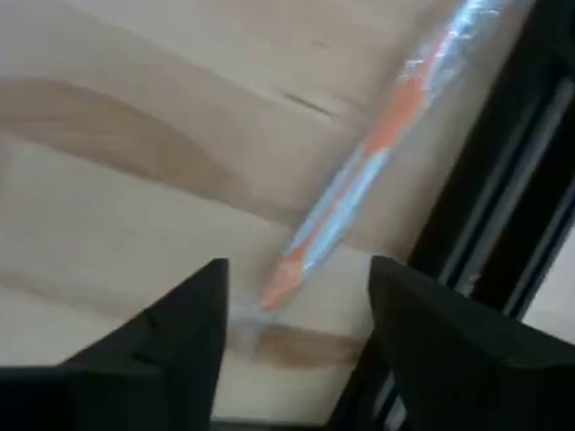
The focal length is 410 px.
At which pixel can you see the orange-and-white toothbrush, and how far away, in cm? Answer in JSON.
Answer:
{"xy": [374, 174], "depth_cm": 18.7}

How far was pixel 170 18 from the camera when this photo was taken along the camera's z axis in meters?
0.13

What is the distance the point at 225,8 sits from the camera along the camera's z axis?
0.14 m

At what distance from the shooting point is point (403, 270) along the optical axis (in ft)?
0.32

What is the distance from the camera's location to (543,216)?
8.35 inches

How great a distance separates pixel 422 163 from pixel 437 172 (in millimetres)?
11

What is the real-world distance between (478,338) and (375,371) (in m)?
0.17

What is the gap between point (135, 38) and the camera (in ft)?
0.43

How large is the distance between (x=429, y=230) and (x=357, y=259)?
4.0cm

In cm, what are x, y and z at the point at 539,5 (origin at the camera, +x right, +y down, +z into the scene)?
(11.3, -9.4, 18.8)

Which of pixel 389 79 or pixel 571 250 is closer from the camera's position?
pixel 389 79

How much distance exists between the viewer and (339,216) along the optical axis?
18.7cm

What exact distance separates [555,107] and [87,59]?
0.642 ft

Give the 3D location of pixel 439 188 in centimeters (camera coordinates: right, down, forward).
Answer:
(7.3, -1.3, 20.4)

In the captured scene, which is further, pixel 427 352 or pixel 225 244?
pixel 225 244

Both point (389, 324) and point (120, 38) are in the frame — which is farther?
point (120, 38)

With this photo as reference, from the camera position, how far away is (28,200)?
135mm

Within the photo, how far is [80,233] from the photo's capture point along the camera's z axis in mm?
145
